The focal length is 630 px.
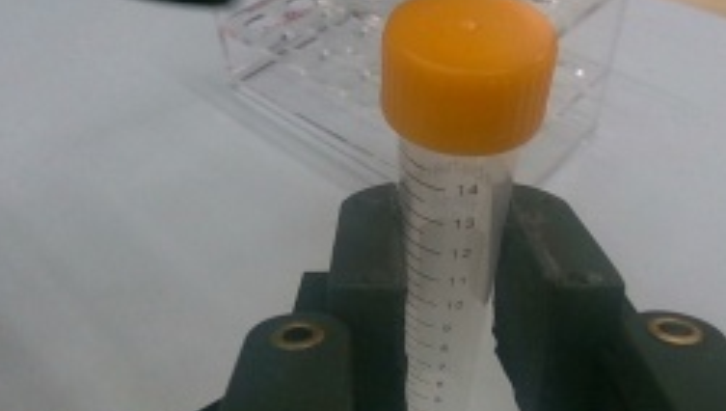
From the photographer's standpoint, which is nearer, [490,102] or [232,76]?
[490,102]

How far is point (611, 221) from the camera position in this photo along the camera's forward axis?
23.4 cm

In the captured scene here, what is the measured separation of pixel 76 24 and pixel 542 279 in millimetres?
357

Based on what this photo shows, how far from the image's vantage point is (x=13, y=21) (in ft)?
1.22

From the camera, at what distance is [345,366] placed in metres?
0.07

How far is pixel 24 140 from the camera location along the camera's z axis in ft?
0.96

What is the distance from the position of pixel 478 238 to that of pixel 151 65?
288mm

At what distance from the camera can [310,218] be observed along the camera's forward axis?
9.73 inches

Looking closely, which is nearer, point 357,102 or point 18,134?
point 357,102

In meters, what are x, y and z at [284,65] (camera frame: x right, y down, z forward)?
(-0.038, -0.069, 0.319)

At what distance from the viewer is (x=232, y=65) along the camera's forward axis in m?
0.32

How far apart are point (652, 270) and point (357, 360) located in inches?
6.93

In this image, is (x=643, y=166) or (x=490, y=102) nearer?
(x=490, y=102)

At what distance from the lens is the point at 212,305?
0.722ft

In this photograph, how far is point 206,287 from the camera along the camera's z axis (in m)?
0.23

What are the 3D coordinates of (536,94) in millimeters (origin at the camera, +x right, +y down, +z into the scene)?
(19, -12, 67)

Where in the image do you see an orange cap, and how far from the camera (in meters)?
(464, 70), 0.064 meters

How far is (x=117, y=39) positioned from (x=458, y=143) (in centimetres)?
32.7
